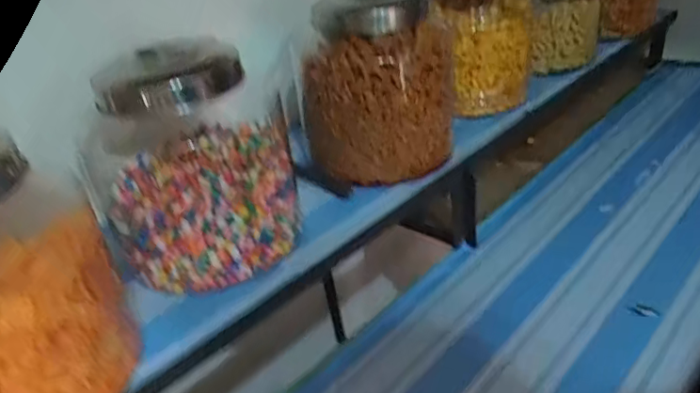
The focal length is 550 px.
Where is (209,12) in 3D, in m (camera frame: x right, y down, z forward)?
(-0.261, -0.341, 1.029)

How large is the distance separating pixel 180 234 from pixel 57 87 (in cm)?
71.3

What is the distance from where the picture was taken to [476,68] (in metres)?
1.101

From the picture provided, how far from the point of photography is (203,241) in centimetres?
69.0

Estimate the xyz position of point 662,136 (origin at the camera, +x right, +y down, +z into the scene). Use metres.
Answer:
(0.685, -0.131, 1.214)

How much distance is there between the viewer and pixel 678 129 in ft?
4.018

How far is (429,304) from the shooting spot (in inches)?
37.68

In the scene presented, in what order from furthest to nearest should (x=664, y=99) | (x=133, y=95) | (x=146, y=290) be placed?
(x=664, y=99), (x=146, y=290), (x=133, y=95)

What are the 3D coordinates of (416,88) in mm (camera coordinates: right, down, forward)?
(102, -165, 849)

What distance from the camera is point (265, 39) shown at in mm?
964

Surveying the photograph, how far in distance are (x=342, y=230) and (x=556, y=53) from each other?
865mm

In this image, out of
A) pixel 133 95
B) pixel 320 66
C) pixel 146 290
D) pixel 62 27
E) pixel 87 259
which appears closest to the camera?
pixel 87 259

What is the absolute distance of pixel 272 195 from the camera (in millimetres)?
731

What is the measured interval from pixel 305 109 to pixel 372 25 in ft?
0.618

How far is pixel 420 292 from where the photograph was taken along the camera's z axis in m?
0.966

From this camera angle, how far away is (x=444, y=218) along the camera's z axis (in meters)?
1.088

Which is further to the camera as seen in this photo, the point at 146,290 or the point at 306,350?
the point at 306,350

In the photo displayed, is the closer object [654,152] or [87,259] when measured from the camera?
[87,259]

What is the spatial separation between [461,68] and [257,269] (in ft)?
1.899

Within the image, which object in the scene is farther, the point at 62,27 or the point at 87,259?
the point at 62,27

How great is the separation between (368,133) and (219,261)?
311 millimetres

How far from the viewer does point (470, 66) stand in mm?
1096

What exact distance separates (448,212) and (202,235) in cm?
53.8
